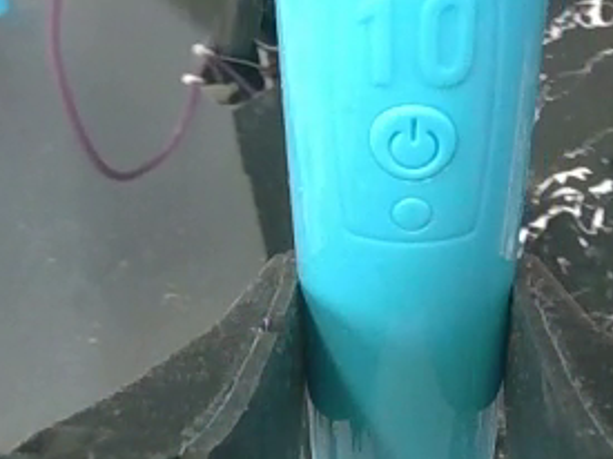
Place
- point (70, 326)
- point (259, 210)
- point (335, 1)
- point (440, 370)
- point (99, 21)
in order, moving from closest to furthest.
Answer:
point (335, 1) < point (440, 370) < point (259, 210) < point (70, 326) < point (99, 21)

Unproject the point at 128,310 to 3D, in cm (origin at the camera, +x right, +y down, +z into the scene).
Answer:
(-13.7, 6.2, 71.4)

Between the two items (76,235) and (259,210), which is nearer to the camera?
(259,210)

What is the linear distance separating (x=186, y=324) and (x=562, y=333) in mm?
584

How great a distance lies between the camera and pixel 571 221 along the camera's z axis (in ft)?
1.70

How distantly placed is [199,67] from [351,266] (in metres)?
0.67

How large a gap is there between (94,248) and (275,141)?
0.622 feet

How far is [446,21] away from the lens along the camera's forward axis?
90 millimetres

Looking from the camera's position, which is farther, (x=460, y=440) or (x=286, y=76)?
(x=460, y=440)

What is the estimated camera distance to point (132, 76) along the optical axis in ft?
2.67

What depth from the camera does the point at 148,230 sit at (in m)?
0.73

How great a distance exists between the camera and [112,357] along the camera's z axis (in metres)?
0.71

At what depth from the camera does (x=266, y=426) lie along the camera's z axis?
98mm

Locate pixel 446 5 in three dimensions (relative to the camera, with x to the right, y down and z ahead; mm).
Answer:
(15, -23, 89)

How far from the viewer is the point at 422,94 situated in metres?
0.10

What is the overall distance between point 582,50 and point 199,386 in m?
0.52

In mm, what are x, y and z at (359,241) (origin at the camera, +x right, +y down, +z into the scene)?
(7, 1, 110)

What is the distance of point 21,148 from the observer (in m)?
0.87

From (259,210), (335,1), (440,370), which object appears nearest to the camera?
(335,1)

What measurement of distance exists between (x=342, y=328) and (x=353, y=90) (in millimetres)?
38

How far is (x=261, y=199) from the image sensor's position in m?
0.67

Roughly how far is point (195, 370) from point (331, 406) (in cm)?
4.1

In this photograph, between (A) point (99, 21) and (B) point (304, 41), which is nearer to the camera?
(B) point (304, 41)
